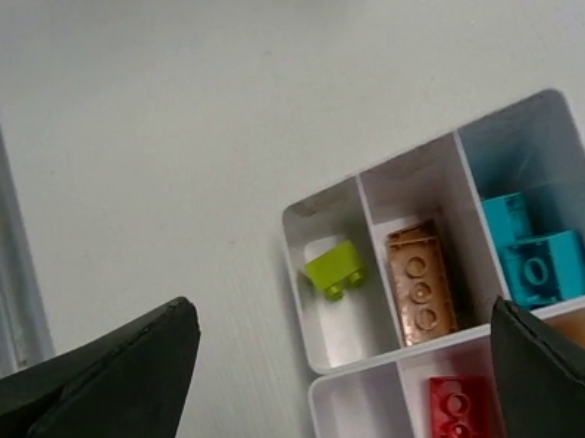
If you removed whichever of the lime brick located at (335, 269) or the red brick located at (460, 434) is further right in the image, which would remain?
the lime brick

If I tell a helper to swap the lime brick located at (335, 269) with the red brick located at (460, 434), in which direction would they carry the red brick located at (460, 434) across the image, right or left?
left

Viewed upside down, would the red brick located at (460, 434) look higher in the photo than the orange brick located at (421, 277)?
yes

